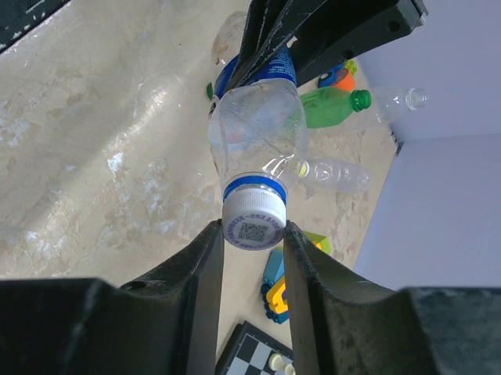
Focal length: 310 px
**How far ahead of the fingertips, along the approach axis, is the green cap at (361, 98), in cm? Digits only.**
29.5

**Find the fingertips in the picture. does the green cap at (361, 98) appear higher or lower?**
higher

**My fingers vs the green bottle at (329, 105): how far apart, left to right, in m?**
right: 0.109

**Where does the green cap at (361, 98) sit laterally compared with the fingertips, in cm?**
right: 14.7

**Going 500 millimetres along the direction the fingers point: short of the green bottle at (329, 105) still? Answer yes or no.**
no

